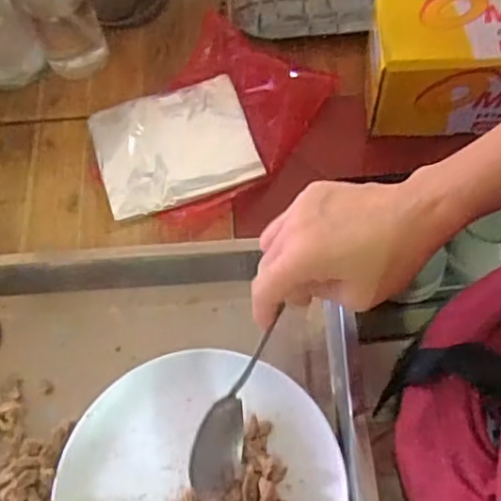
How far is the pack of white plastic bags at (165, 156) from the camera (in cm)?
64.3
